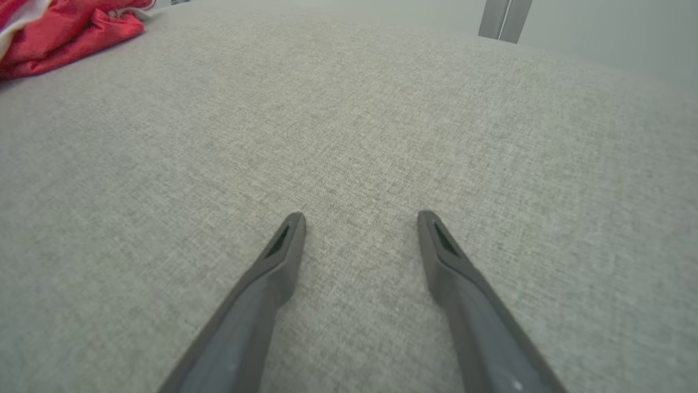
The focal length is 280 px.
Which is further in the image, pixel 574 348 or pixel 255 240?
pixel 255 240

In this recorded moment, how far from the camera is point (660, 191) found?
11.0 centimetres

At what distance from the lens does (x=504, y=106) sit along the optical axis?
0.505 feet

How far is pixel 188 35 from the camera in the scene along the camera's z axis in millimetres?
262

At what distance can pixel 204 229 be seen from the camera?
0.110 metres

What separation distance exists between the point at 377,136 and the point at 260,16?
0.248 metres

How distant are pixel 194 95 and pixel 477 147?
0.560 feet

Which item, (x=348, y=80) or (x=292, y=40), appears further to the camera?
(x=292, y=40)

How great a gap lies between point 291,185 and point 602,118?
16.7 cm

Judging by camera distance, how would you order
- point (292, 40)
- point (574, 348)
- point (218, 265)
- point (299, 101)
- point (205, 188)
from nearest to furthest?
point (574, 348)
point (218, 265)
point (205, 188)
point (299, 101)
point (292, 40)

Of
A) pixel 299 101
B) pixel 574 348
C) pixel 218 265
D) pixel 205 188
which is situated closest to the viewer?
pixel 574 348

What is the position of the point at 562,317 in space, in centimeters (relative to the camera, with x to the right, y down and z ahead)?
(6.3, 3.6, 8.1)

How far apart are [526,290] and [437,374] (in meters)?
0.039

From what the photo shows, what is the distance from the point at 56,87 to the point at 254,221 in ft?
0.774

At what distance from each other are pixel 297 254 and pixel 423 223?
4.4 cm

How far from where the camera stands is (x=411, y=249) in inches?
3.86

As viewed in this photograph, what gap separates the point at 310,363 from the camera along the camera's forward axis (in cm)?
7.8

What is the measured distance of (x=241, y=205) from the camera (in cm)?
11.6

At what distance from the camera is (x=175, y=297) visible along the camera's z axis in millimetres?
93

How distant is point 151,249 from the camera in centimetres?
10.6

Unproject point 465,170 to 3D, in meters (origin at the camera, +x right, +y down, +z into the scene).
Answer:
(0.051, -0.011, 0.121)

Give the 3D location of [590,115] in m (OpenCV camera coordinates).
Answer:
(0.131, -0.044, 0.147)
